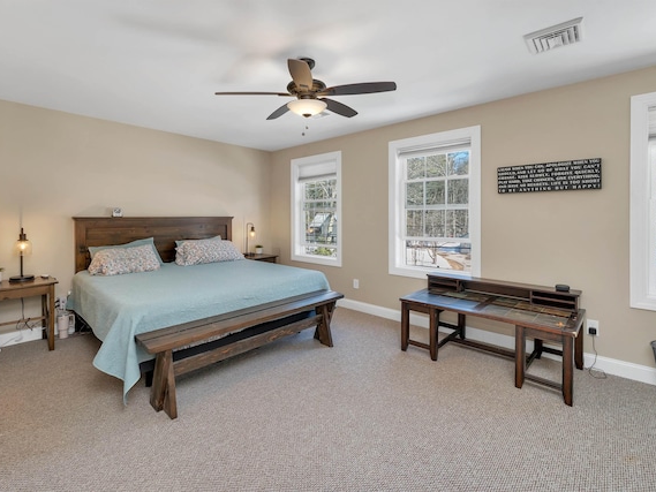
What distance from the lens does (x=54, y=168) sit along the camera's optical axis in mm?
3620

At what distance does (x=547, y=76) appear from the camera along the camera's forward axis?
9.38 ft

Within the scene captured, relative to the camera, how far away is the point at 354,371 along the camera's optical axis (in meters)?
2.90

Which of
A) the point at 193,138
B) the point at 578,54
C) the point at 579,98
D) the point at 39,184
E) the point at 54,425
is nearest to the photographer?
the point at 54,425

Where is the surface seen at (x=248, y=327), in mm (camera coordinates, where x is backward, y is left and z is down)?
(-2899, 692, 709)

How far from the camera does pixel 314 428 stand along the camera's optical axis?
7.00 feet

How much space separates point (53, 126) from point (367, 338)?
4.13 m

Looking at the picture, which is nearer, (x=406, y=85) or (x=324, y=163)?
(x=406, y=85)

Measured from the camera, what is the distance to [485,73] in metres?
2.80

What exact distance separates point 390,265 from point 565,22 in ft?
9.27

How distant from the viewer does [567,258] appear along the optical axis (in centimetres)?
309

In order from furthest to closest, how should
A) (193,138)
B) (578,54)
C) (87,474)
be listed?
(193,138), (578,54), (87,474)

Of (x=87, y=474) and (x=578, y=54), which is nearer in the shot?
(x=87, y=474)

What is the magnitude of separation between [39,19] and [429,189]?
145 inches

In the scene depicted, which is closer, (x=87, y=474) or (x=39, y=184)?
(x=87, y=474)

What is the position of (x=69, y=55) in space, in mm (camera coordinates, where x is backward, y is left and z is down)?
(-2430, 1905, -1403)

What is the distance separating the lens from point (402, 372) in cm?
289

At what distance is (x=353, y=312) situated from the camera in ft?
15.2

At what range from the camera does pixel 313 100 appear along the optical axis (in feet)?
8.37

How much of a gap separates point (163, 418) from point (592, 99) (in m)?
4.16

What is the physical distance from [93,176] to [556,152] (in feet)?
16.0

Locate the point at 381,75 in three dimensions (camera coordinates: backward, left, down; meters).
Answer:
(-2.85, -0.44, -1.44)

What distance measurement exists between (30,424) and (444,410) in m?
2.71
